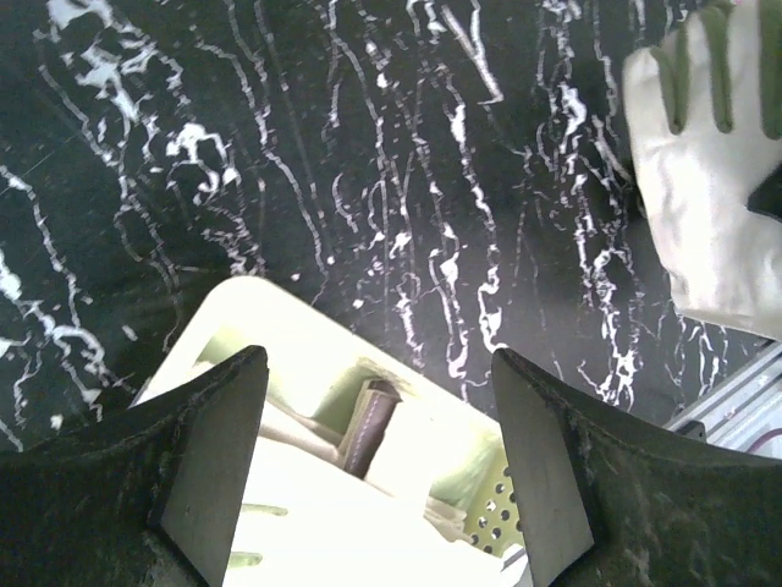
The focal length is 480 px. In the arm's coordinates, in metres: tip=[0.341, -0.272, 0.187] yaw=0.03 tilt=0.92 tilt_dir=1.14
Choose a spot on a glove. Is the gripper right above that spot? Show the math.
Glove: pixel (704, 91)
Spot straight below the gripper: (252, 313)
Error right in the picture: about 0.324 m
Error up in the picture: about 0.159 m
Picture right, in the arm's axes = (cos(yaw), sin(yaw)) = (cos(0.03), sin(0.03)) = (1.000, 0.030)
Picture up, in the arm's axes = (-sin(yaw), cos(yaw)) = (-0.030, 1.000)
Move = error right * picture right + error up * picture up = 0.324 * (1.000, 0.030) + 0.159 * (-0.030, 1.000) = (0.319, 0.169) m
Target = tip + move = (0.341, -0.272) + (0.319, 0.169) = (0.660, -0.103) m
Distance to move = sqrt(0.319^2 + 0.169^2) = 0.361 m
Lined up (within 0.02 m)? 0.361 >= 0.02, so no
